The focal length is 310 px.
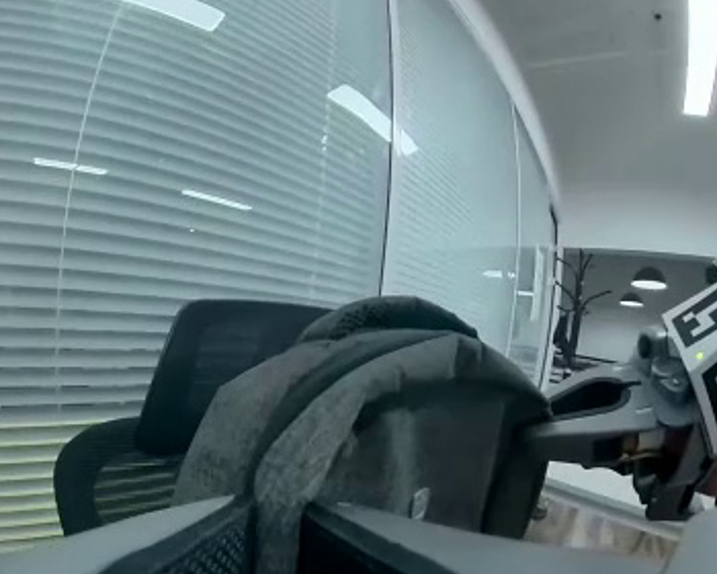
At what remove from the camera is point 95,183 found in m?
0.257

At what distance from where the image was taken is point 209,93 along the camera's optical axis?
369 mm

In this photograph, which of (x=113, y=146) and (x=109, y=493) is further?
(x=113, y=146)

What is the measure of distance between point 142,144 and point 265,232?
201 mm

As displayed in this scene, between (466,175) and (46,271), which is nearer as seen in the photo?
(46,271)

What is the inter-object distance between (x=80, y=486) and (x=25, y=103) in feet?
1.362

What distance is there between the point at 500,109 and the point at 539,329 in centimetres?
149.8

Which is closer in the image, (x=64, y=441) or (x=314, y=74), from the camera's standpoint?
(x=64, y=441)

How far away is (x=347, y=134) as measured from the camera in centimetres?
57.9

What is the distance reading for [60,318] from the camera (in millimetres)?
222

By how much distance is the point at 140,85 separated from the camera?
0.967 feet

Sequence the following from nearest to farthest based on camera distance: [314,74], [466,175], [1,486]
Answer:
[1,486]
[314,74]
[466,175]

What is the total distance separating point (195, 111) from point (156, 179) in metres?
0.114

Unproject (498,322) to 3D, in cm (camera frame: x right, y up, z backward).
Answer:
(58.8, -13.3, -131.2)

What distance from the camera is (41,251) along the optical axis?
21.1 centimetres

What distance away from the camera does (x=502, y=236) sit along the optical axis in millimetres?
1307

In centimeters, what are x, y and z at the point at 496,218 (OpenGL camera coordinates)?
(53.4, 27.0, -123.3)

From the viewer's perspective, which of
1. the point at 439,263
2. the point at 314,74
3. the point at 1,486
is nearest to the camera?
the point at 1,486

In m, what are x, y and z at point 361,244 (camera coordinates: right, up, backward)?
(0.007, 0.079, -0.602)

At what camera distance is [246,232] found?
0.412 metres

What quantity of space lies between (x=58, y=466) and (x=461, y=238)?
1.026 meters

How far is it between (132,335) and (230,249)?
171mm

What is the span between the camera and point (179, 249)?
334 mm
